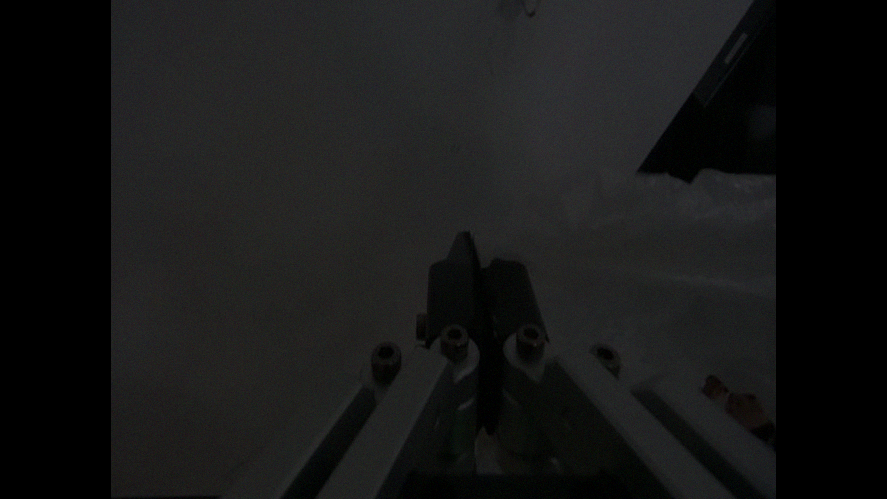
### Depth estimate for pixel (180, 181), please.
It's roughly 26.0 cm from the lens.

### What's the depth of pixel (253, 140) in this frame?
Looks like 27.8 cm.

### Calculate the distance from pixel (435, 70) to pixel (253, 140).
It's about 18.1 cm.

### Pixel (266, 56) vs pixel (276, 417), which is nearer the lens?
It looks like pixel (266, 56) is nearer.

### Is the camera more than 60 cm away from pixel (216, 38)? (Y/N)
N.

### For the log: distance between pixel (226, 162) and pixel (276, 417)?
Somewhere around 25.0 cm.

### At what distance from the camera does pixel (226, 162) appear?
That's 27.3 cm.

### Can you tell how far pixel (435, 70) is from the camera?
Estimated at 35.0 cm.

